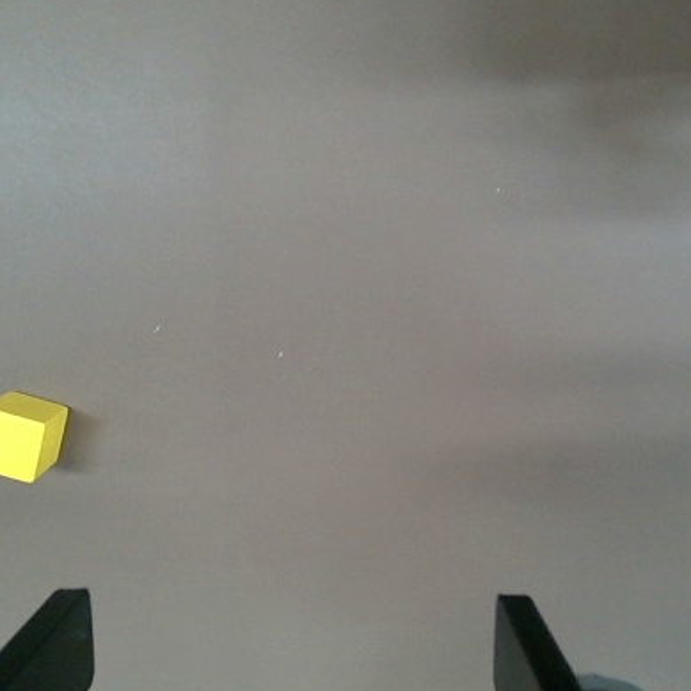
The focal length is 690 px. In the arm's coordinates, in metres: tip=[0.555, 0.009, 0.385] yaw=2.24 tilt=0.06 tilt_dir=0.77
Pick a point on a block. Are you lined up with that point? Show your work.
Block: pixel (18, 430)
Going straight down, the gripper lands at: (323, 349)
Gap right in the picture ≈ -0.225 m
Gap up in the picture ≈ -0.051 m
Picture right, in the arm's axes = (cos(yaw), sin(yaw)) = (cos(2.24), sin(2.24)) = (-0.620, 0.784)
Picture up, in the arm's axes = (-sin(yaw), cos(yaw)) = (-0.784, -0.620)
Move = gap right · picture right + gap up · picture up = -0.225 · (-0.620, 0.784) + (-0.051) · (-0.784, -0.620) = (0.179, -0.145) m
Target = tip + move = (0.555, 0.009) + (0.179, -0.145) = (0.734, -0.136) m
Length of the move = √(0.179² + (-0.145)²) = 0.230 m
Lined up (within 0.02 m)? 0.230 ≥ 0.02, so no
